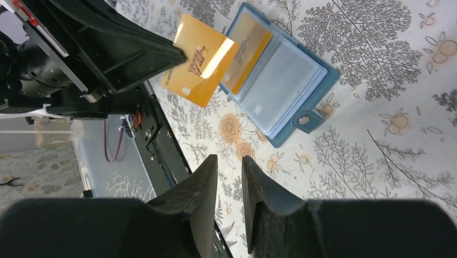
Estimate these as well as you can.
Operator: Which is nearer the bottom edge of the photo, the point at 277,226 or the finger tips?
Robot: The point at 277,226.
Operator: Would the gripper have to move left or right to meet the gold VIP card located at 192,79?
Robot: left
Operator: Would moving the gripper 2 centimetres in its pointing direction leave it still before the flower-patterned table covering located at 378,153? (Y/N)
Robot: Y.
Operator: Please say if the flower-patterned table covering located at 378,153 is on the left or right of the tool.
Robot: right
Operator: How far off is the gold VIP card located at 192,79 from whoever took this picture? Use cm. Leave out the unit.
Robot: 23.4
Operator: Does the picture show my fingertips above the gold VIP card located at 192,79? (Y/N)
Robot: N.
